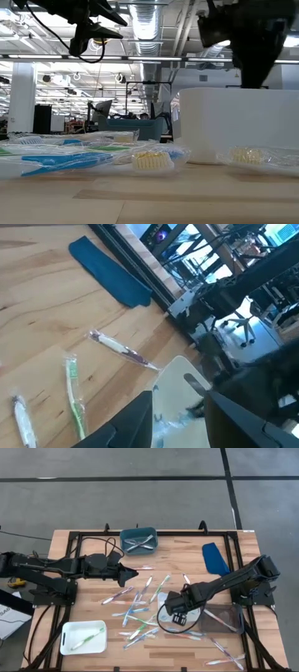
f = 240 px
The green toothbrush seen at [74, 399] — left of the gripper or not? Answer yes or no.
Answer: yes
Tell me the along-axis distance from the gripper's tips to the white wrapped toothbrush seen at [24, 424].
Answer: 5.3 in
Is the white wrapped toothbrush seen at [24, 424] on the gripper's right or left side?
Answer: left
Tell me the distance from the camera to the green toothbrush seen at [74, 399].
Answer: 13.4 in
